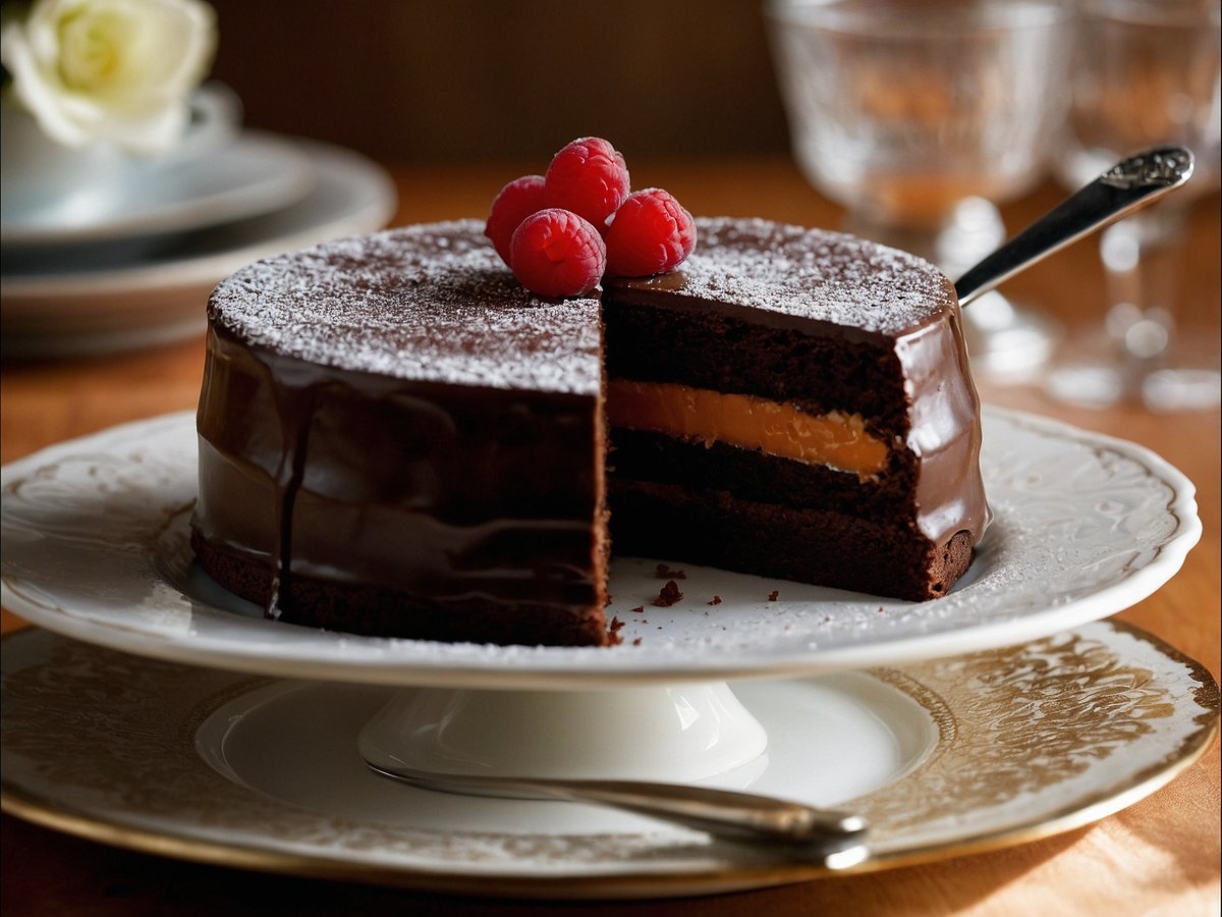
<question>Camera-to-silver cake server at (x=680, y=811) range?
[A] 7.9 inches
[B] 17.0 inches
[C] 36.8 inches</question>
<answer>[B]</answer>
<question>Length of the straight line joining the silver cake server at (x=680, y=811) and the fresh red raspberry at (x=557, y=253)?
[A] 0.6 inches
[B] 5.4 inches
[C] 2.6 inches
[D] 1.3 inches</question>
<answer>[B]</answer>
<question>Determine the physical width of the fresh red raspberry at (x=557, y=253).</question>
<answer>0.8 inches</answer>
